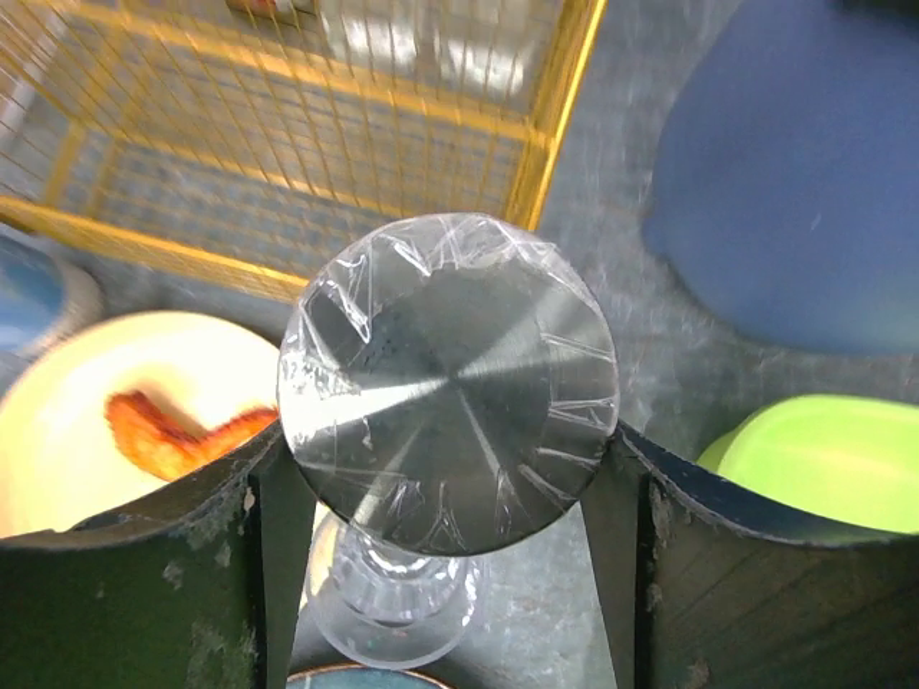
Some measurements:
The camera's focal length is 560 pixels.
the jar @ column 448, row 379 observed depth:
0.11 m
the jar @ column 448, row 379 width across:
0.07 m
